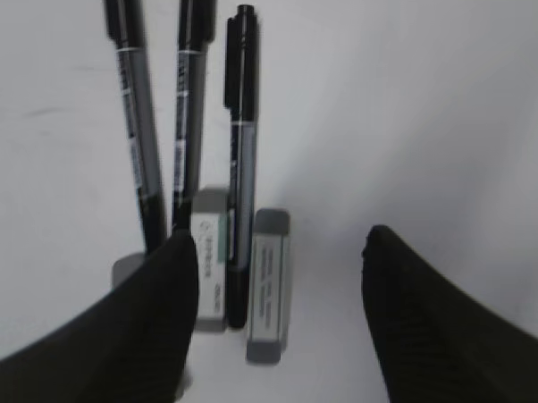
In camera coordinates, the pen seen at (239,135) has a depth of 19.2 cm.
The side of the gripper that the pen seen at (239,135) is on is the left.
To be level with the eraser seen at (269,282), the gripper must still advance 5.3 cm.
To line the gripper up with the eraser seen at (269,282), it should move 0.5 cm left and 4.8 cm down.
The gripper's vertical error to the pen seen at (239,135), expressed in its own frame, is 0.9 cm up.
